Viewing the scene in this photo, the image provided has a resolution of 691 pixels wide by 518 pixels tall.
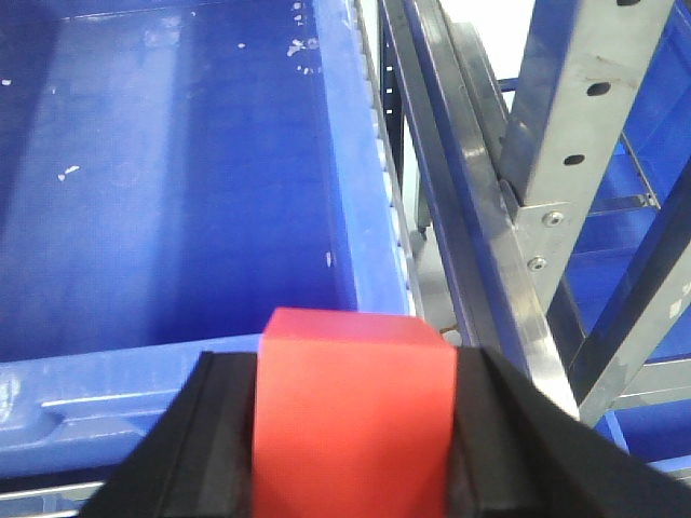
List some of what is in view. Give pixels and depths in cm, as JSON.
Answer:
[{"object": "red block", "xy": [351, 417], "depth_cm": 9.0}]

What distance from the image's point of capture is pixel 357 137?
0.704 feet

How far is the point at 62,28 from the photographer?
1.737ft

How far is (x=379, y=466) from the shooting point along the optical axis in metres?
0.091

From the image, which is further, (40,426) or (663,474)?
(40,426)

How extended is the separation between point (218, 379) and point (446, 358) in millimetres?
42

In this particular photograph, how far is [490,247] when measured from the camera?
360 millimetres

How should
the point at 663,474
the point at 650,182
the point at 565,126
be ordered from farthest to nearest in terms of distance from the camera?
the point at 650,182 → the point at 565,126 → the point at 663,474

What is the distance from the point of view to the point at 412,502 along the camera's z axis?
9.2 cm

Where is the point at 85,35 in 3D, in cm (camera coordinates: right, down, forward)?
(-25.2, -20.2, 52.2)

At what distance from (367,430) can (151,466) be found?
35mm

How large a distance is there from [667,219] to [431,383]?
36.2 cm

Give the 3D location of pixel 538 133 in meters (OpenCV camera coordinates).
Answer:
(0.112, -0.063, 0.310)

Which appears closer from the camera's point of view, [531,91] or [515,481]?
[515,481]

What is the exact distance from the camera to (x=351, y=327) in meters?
0.102

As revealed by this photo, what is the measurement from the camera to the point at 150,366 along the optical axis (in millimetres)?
166

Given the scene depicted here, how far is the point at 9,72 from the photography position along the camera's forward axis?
1.628 ft

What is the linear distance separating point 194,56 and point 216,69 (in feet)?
0.095
